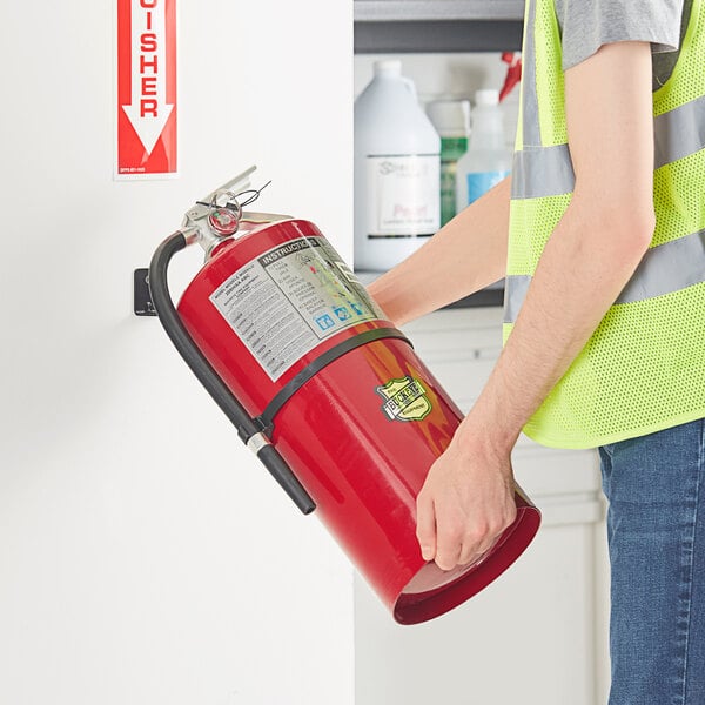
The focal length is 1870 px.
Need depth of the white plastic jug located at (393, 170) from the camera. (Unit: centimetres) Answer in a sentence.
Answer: The white plastic jug located at (393, 170) appears at a camera distance of 270.3cm.
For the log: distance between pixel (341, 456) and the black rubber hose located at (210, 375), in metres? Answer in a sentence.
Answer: Measured in 3D, the distance from pixel (341, 456) to the black rubber hose located at (210, 375) is 0.163m.
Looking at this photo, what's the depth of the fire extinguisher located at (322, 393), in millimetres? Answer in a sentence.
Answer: From where the picture was taken, the fire extinguisher located at (322, 393) is about 1898mm away.
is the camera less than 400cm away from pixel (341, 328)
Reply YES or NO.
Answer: YES
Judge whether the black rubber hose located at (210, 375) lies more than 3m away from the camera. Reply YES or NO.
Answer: NO
